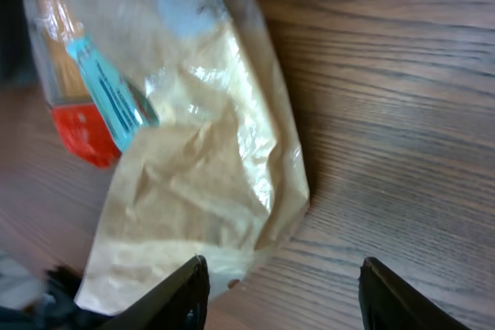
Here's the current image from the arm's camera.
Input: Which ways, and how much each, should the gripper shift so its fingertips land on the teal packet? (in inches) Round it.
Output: left by 5, then up by 0, then forward by 7
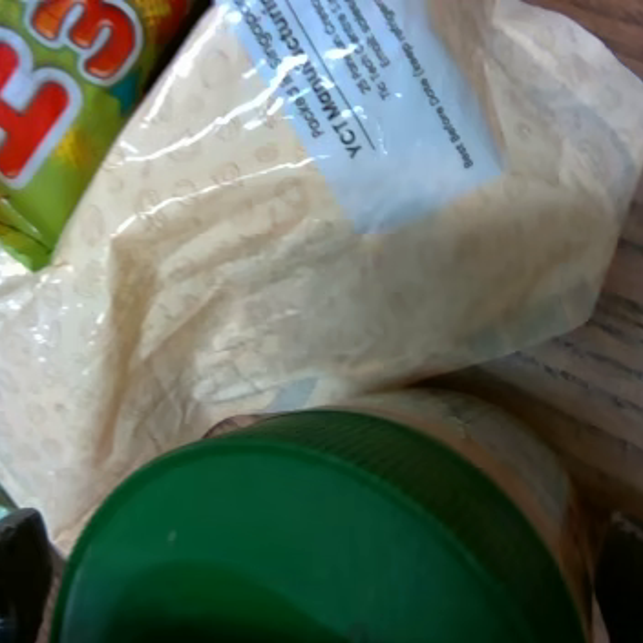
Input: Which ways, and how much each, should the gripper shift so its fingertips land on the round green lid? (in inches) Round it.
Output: left by 0, then up by 1, then back by 1
